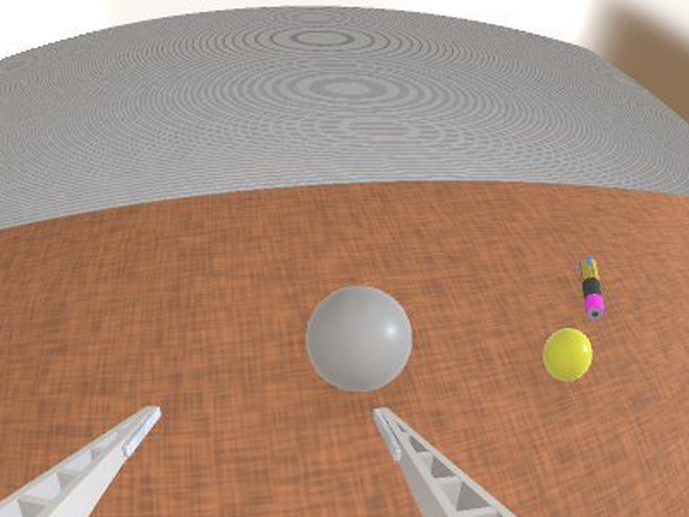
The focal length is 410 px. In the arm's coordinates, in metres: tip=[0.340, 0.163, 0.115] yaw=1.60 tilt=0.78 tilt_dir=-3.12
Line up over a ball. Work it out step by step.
Ball: at (358, 339)
Going straight down, the gripper lands at: (273, 472)
Gap right in the image ≈ 0.048 m
Gap up in the image ≈ 0.058 m
Image right, in the arm's axes = (cos(yaw), sin(yaw)) = (cos(1.60), sin(1.60)) = (-0.029, 1.000)
Image up, in the arm's axes = (-sin(yaw), cos(yaw)) = (-1.000, -0.029)
Move = gap right × image right + gap up × image up = 0.048 × (-0.029, 1.000) + 0.058 × (-1.000, -0.029) = (-0.059, 0.046) m
Goal = tip + move = (0.340, 0.163) + (-0.059, 0.046) = (0.281, 0.209) m
Distance to move = √((-0.059)² + 0.046²) = 0.075 m
Lined up before the move (within 0.02 m)? 0.075 ≥ 0.02, so no
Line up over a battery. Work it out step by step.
Battery: at (591, 289)
Going straight down, the gripper lands at: (273, 472)
Gap right in the image ≈ 0.284 m
Gap up in the image ≈ 0.133 m
Image right, in the arm's axes = (cos(yaw), sin(yaw)) = (cos(1.60), sin(1.60)) = (-0.029, 1.000)
Image up, in the arm's axes = (-sin(yaw), cos(yaw)) = (-1.000, -0.029)
Move = gap right × image right + gap up × image up = 0.284 × (-0.029, 1.000) + 0.133 × (-1.000, -0.029) = (-0.141, 0.280) m
Goal = tip + move = (0.340, 0.163) + (-0.141, 0.280) = (0.199, 0.443) m
Distance to move = √((-0.141)² + 0.280²) = 0.313 m
Lined up before the move (within 0.02 m)? 0.313 ≥ 0.02, so no
